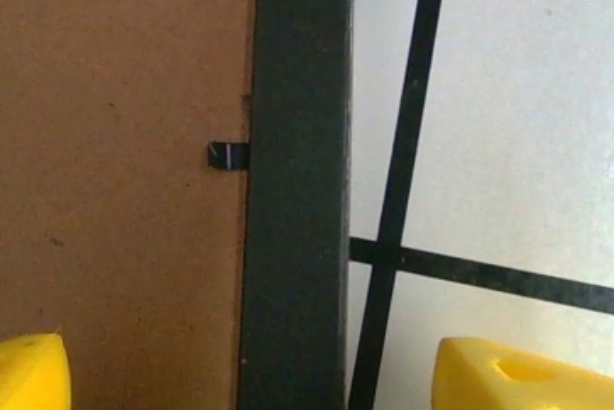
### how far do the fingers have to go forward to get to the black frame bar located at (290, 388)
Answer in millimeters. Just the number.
6

